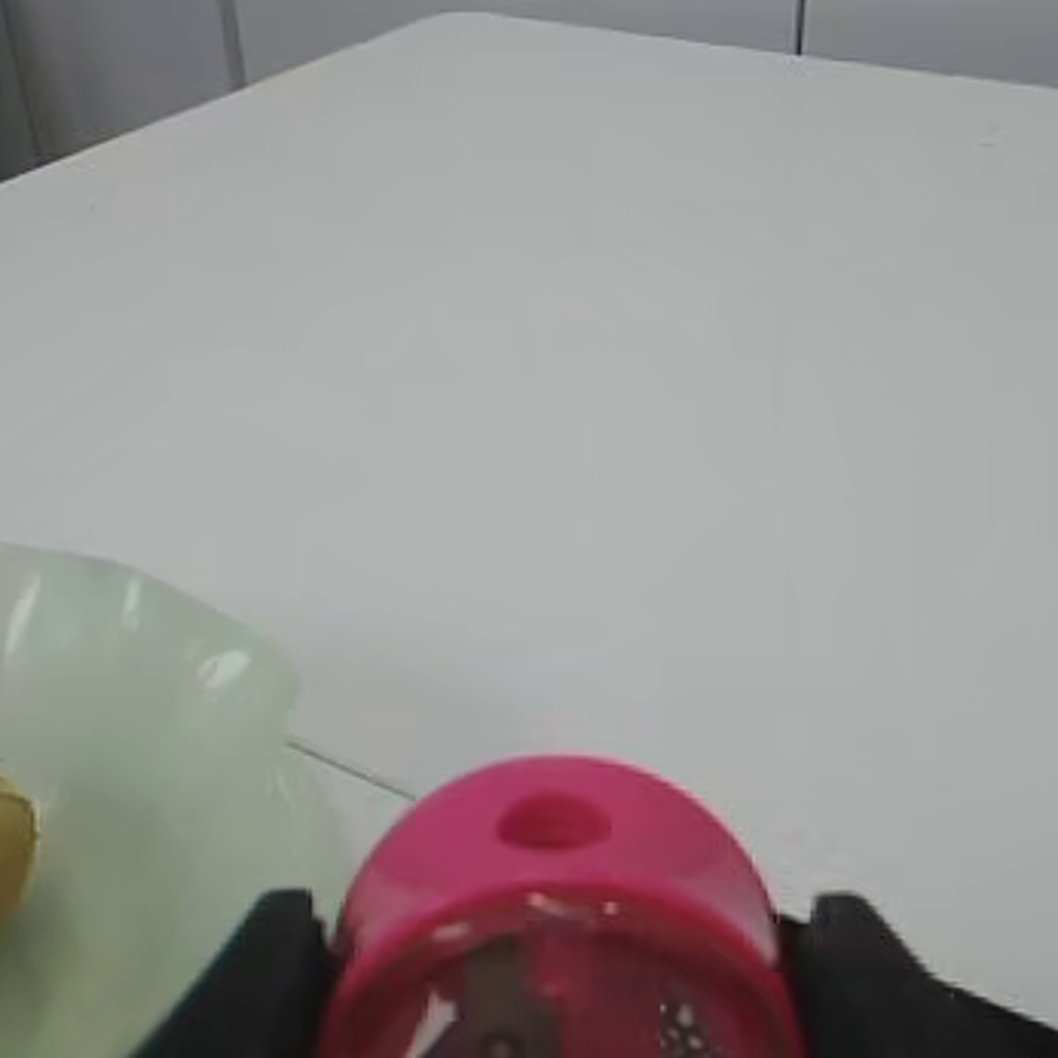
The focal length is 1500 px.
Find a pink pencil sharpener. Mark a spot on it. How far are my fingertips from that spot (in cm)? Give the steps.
Where the fingertips would meet: pixel (553, 934), depth ~ 12.1 cm
Pink pencil sharpener: pixel (558, 1041), depth ~ 10.1 cm
Forward = object depth - fingertip depth = 10.1 - 12.1 = -2.0 cm
Right of the fingertips ~ 0.0 cm
Down from the fingertips ~ 0.3 cm
Straight-line distance = sqrt(forward**2 + right**2 + down**2) = sqrt((-2.0)**2 + 0.0**2 + 0.3**2) = 2.0 cm
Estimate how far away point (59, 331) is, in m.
0.595
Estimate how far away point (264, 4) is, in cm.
112.3
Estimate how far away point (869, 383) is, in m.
0.530
